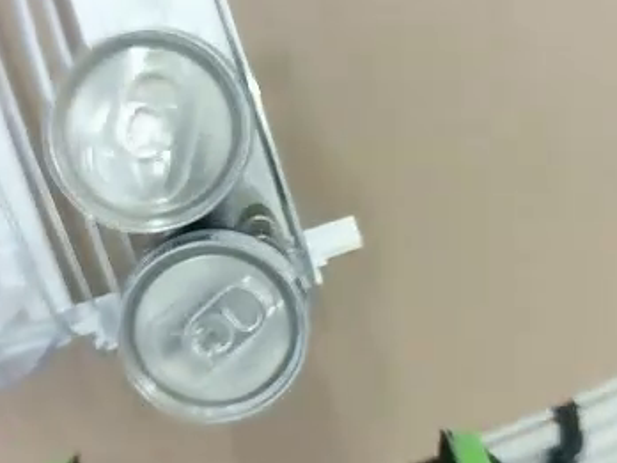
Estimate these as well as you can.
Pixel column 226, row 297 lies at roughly 17.3 centimeters from the camera.
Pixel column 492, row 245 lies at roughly 33.6 centimeters from the camera.
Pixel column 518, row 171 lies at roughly 33.0 centimeters from the camera.
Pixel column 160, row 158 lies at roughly 16.4 centimeters from the camera.
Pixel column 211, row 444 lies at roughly 33.9 centimeters from the camera.
